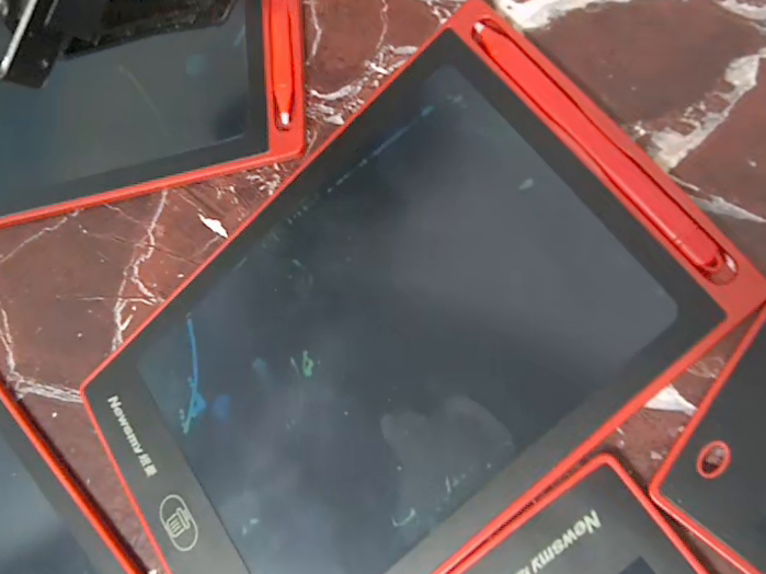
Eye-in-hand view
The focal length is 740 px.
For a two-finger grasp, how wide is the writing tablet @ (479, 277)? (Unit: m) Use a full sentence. The estimated width of the writing tablet @ (479, 277) is 0.141 m.
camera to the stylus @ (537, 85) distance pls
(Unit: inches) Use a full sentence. Measured from the camera, the stylus @ (537, 85) is 10.5 in away.
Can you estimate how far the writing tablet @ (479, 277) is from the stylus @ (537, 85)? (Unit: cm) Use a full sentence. A straight line from the stylus @ (537, 85) to the writing tablet @ (479, 277) would be 6.8 cm long.
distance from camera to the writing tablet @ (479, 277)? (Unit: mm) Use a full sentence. Measured from the camera, the writing tablet @ (479, 277) is 262 mm away.
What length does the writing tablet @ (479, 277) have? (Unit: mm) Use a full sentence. The longest measurement of the writing tablet @ (479, 277) is around 224 mm.
